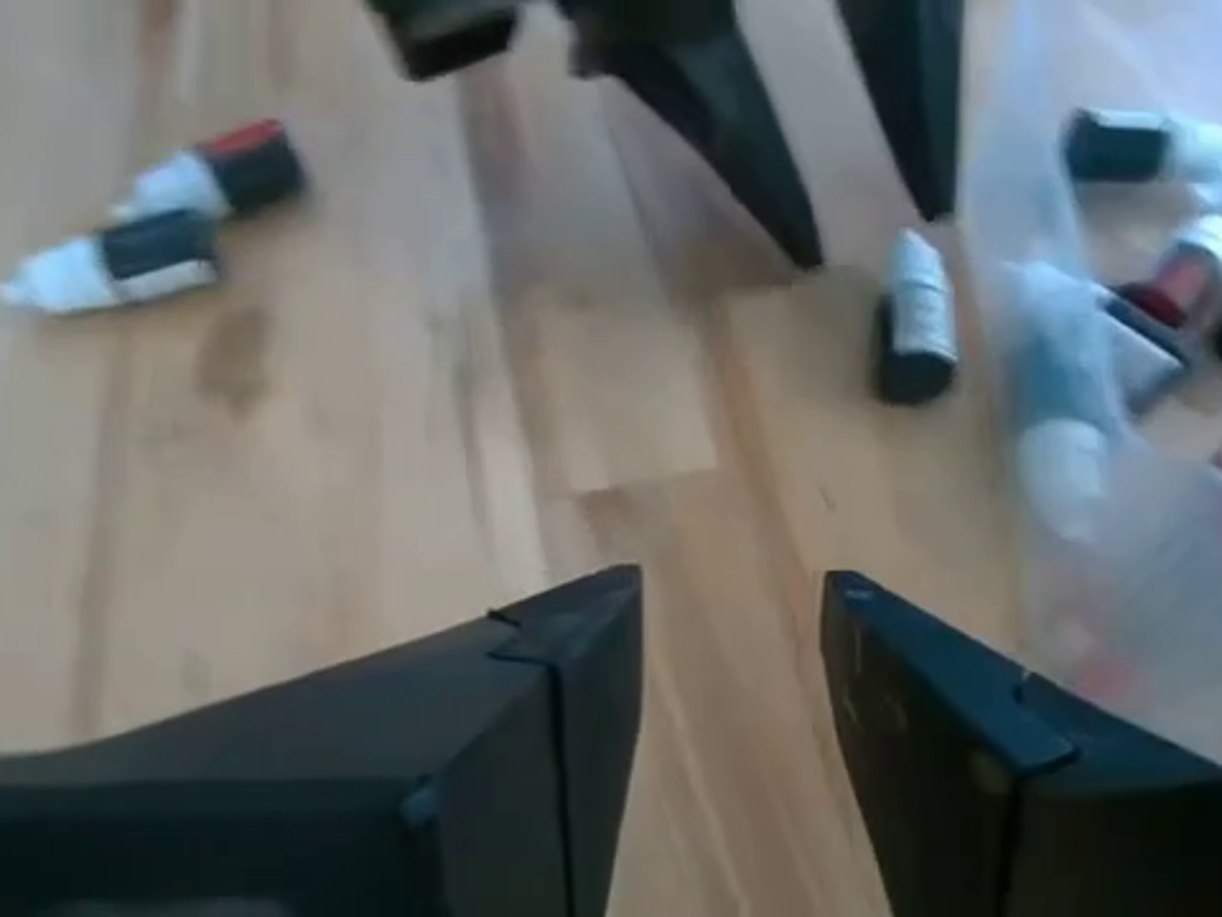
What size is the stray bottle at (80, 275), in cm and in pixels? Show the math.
Actual span ≈ 5.2 cm
Endpoints: (1, 295), (214, 242)
Apparent span = sqrt((214 - 1)^2 + (295 - 242)^2) = 219 px
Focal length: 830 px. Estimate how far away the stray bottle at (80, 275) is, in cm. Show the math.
Depth = focal length * actual span / apparent span = 830 * 5.2 / 219 = 19.7 cm
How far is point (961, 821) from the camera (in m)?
0.068
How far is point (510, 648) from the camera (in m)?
0.075
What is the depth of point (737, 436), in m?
0.192
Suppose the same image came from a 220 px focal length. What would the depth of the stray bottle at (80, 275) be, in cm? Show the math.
Depth = focal length * actual span / apparent span = 220 * 5.2 / 219 = 5.2 cm
